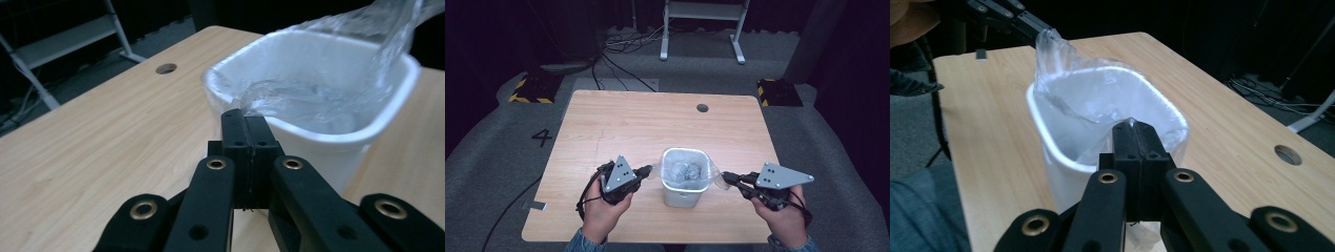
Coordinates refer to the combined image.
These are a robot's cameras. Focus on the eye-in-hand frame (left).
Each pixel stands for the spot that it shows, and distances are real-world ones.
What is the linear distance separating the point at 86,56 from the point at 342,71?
2356mm

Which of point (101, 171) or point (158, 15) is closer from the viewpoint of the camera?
point (101, 171)

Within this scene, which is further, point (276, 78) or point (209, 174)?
point (276, 78)

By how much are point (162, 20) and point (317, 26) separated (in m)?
2.57

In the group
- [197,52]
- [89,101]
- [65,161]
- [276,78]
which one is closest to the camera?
[276,78]

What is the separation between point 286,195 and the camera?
0.217 ft

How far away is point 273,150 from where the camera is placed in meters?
0.09

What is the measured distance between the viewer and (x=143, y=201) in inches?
2.47

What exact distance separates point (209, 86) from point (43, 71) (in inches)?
88.61

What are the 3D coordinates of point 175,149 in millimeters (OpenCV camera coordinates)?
(-70, 35, 340)

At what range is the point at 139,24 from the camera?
7.420ft

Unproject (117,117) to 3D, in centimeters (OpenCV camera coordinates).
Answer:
(-19.0, -1.5, 41.3)

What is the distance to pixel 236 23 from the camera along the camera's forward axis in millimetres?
1463

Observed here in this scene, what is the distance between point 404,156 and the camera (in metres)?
0.29

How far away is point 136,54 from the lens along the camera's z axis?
2117 mm

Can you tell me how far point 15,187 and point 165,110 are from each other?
0.24m

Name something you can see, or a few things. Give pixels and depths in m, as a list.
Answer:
- bin (325, 141): 0.124 m

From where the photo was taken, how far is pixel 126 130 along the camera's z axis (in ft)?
1.26
